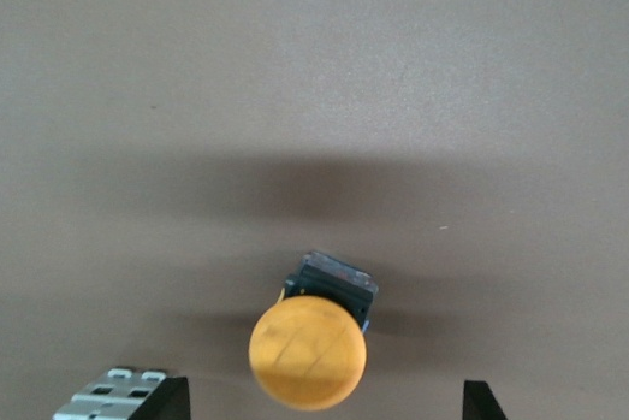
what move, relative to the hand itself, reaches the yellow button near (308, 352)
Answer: Left 7 mm, up 19 mm and back 10 mm
